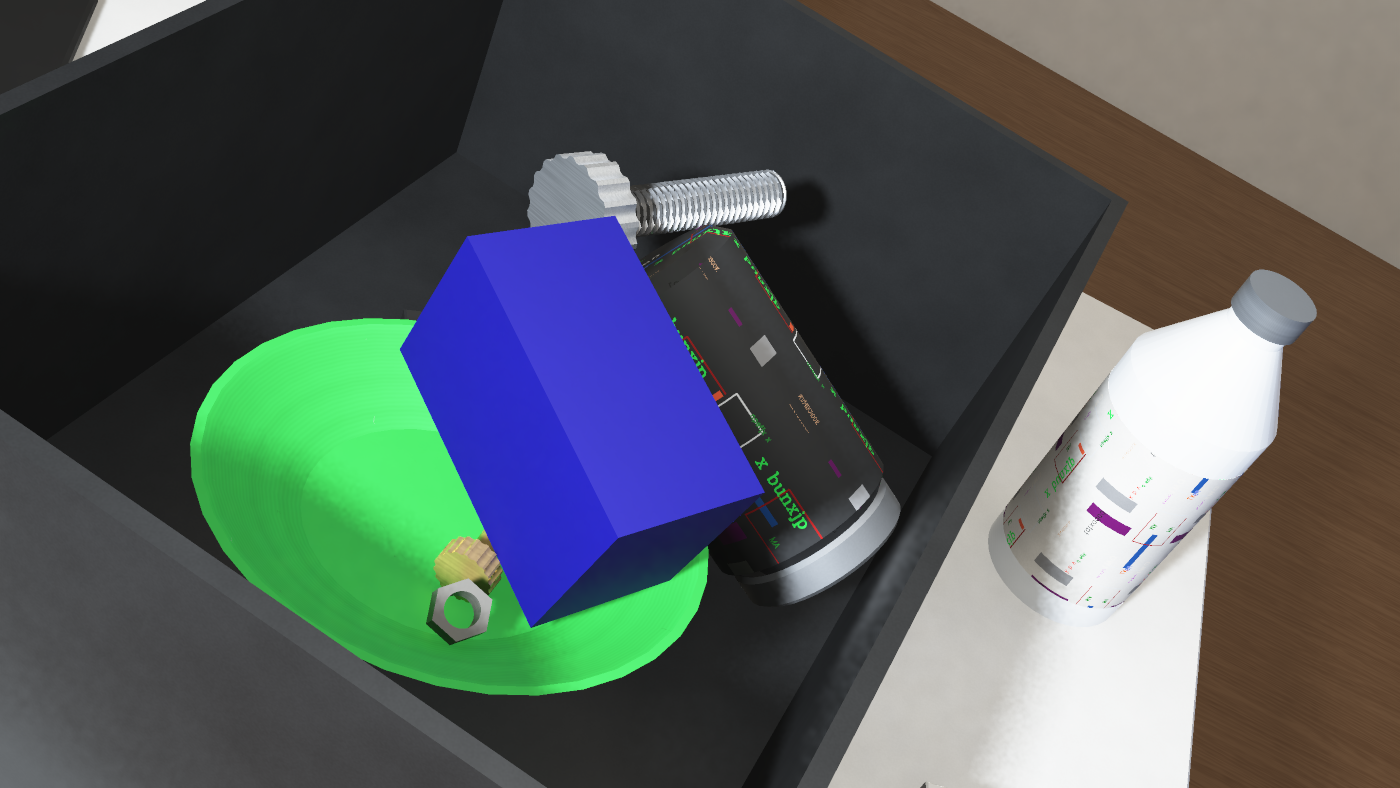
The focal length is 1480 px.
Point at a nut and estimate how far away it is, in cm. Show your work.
Pixel: (474, 599)
Edge pixels: (426, 622), (491, 600)
Size in pixels = √((491 - 426)² + (622 - 600)²) = 69 px
Actual size ≈ 1.9 cm
Depth = focal length × actual size / size in pixels = 1480 × 1.9 / 69 = 40.8 cm
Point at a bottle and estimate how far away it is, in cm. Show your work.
Pixel: (1149, 455)
Edge pixels: (1016, 596), (1298, 287)
Size in pixels = √((1298 - 1016)² + (596 - 287)²) = 418 px
Actual size ≈ 18.8 cm
Depth = focal length × actual size / size in pixels = 1480 × 18.8 / 418 = 66.6 cm
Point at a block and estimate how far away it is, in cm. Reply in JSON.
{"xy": [575, 415], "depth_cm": 40.5}
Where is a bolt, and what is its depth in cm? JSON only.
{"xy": [652, 204], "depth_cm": 55.4}
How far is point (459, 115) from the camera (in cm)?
73.4
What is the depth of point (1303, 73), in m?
2.817
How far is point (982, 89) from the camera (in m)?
2.840
